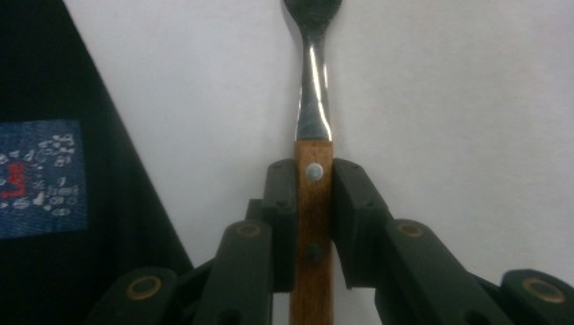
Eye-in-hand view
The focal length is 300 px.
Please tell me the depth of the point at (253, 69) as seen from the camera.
Roughly 11.5 cm.
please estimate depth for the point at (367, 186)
Roughly 7.7 cm.
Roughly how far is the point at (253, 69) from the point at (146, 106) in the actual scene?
Roughly 4.4 cm.
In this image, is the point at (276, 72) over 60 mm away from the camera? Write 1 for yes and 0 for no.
1
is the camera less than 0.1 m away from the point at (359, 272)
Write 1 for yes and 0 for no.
1
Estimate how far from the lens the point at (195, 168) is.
Roughly 11.5 cm.
